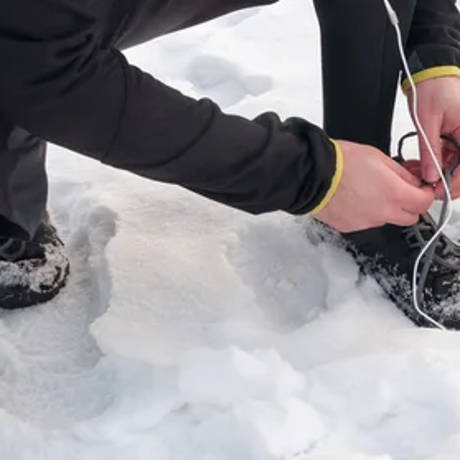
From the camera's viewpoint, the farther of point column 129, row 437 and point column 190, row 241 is point column 190, row 241.
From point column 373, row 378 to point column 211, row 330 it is 0.18 m.
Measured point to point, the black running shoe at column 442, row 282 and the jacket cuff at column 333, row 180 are 0.22 m apart.
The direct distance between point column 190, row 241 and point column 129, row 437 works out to 0.29 m.
